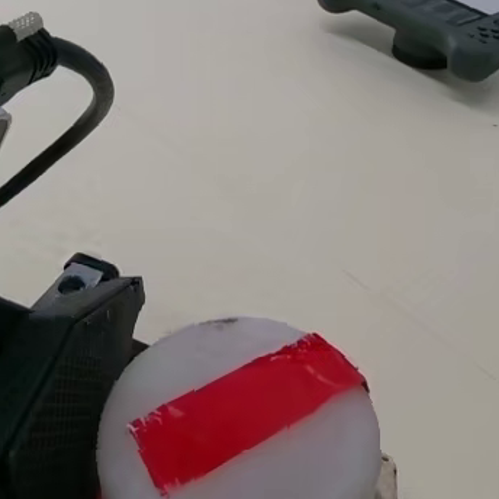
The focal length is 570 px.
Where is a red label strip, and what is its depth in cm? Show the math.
Location: (224, 418)
Edge pixels: (228, 374), (263, 439)
Size in the image = √((263 − 228)² + (439 − 374)²) = 74 px
True size ≈ 1.1 cm
Depth = focal length × true size / size in the image = 570 × 1.1 / 74 = 8.5 cm
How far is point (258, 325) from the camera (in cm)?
9.4
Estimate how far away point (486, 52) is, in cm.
49.7
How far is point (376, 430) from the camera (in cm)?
8.5
